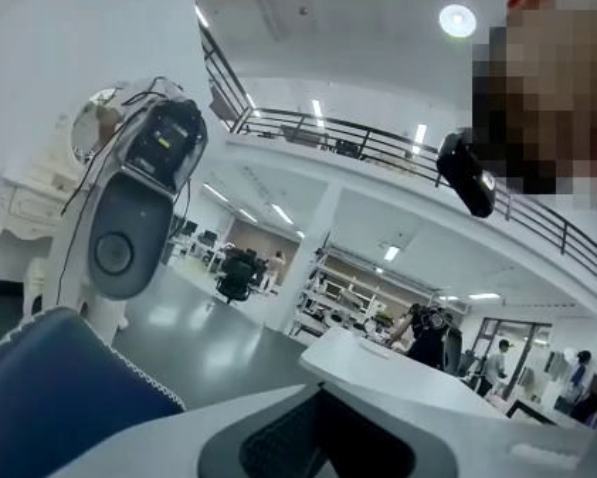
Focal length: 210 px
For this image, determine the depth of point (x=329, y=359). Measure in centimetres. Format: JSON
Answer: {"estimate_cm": 45}
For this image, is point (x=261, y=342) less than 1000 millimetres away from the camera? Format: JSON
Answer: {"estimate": false}
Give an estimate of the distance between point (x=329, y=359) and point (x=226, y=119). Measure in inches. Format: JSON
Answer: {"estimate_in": 205}
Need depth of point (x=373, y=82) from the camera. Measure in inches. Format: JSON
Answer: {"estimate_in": 153}
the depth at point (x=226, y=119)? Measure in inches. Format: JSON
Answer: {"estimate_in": 176}
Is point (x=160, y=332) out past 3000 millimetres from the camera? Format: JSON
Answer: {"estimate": false}
